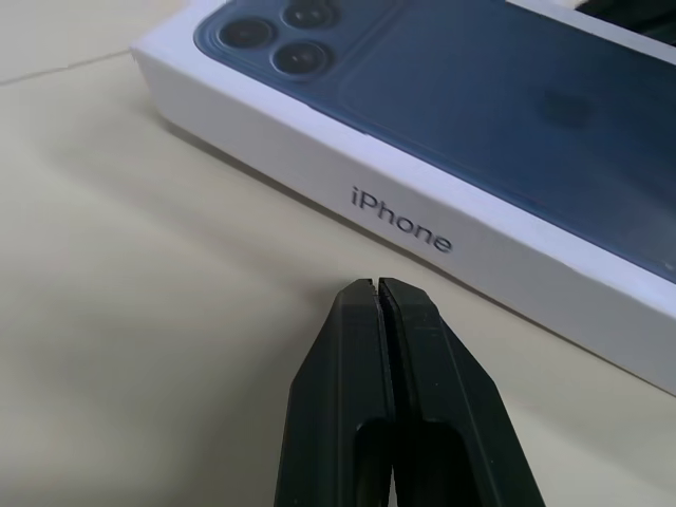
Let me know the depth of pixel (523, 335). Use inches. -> 4.2 inches
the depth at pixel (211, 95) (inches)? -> 4.0 inches
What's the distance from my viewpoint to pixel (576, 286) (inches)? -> 3.4 inches
